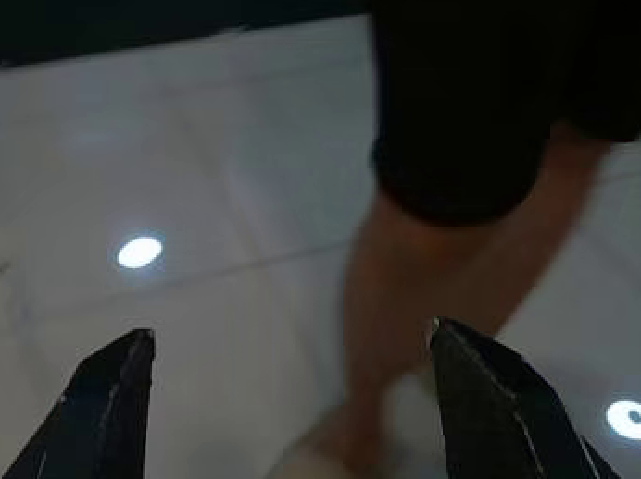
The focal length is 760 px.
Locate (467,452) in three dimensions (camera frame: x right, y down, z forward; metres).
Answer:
(0.018, 0.026, 0.095)

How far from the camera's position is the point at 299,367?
1.00m

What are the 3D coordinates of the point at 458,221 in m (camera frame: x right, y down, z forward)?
(0.094, -0.013, 0.537)

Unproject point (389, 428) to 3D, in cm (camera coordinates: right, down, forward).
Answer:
(8.5, 23.6, 95.0)

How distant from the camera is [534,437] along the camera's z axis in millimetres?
85

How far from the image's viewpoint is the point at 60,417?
0.08m

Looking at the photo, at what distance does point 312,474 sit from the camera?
868 mm

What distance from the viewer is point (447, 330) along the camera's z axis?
0.12 metres

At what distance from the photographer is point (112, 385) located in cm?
8.7

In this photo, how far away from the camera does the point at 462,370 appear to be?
103 mm

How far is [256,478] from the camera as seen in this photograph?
88.9 cm

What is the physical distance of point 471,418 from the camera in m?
0.10
